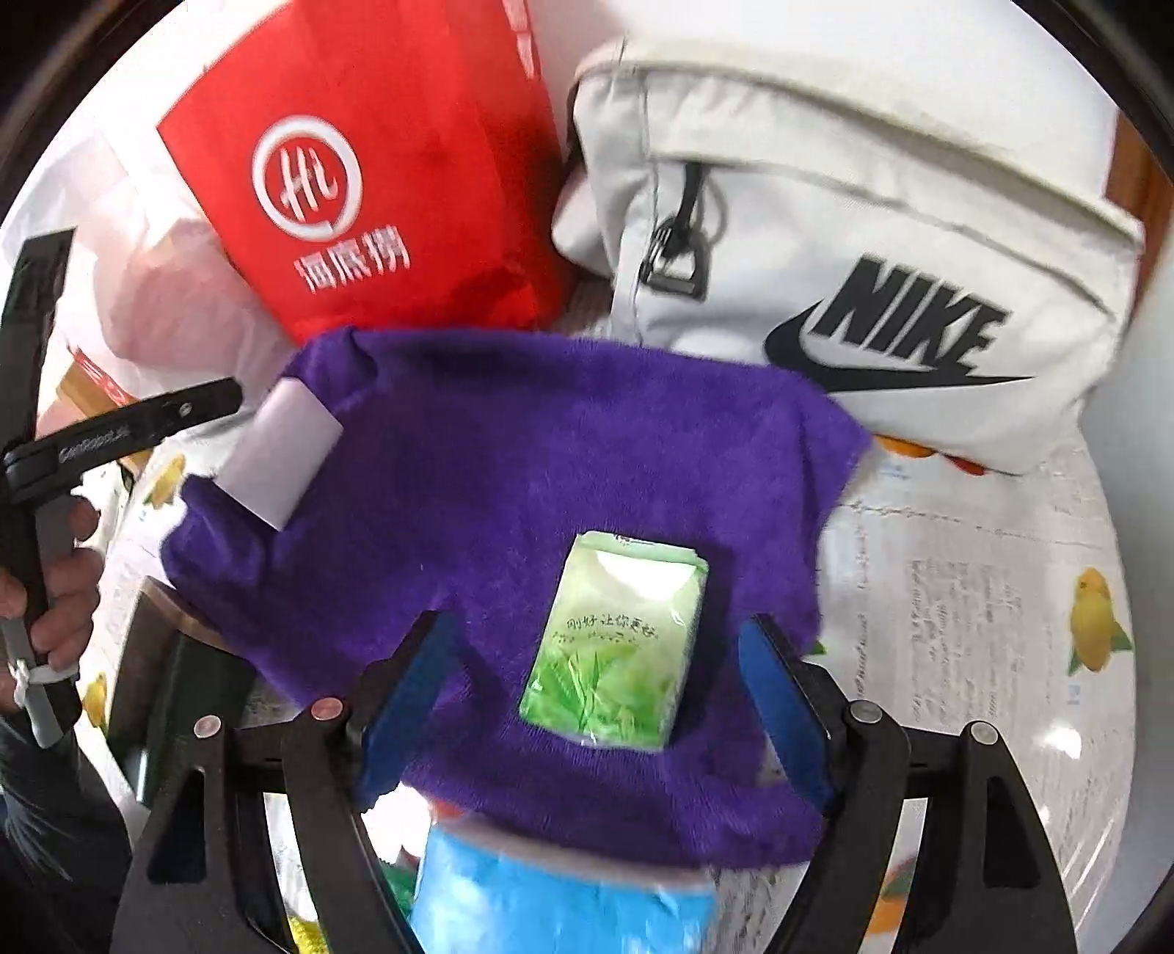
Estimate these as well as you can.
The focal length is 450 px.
How much jaw opening does the green tissue pack require?
The green tissue pack is approximately 0.053 meters in width.
How far is the green tissue pack from me, looking through this camera?
The green tissue pack appears at a camera distance of 0.152 meters.
